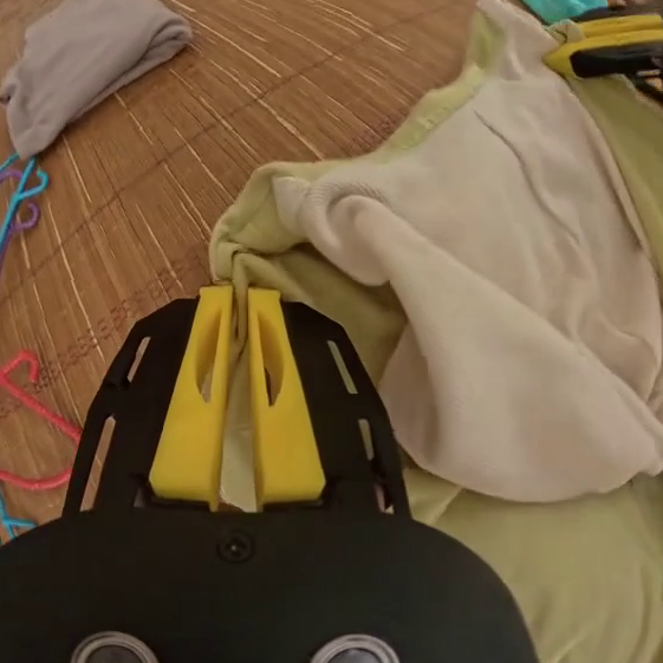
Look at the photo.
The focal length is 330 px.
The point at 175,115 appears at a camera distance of 224 millimeters.
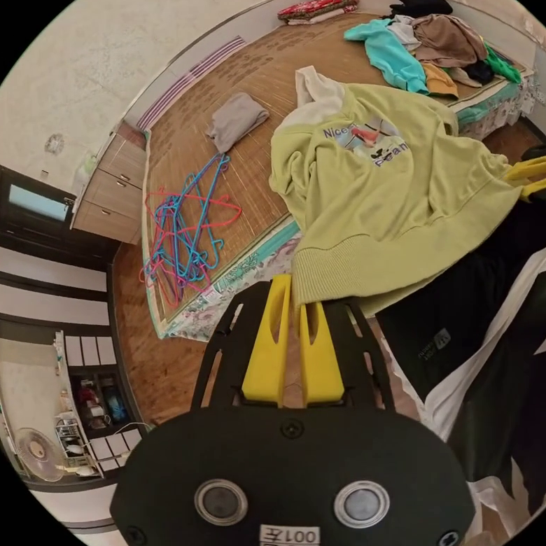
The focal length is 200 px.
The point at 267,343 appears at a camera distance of 79 millimeters.
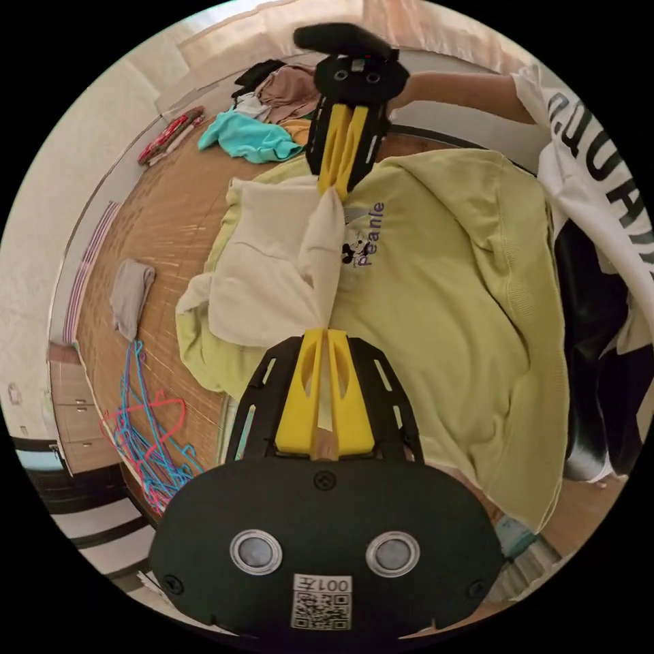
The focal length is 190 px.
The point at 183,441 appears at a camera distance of 312 millimeters.
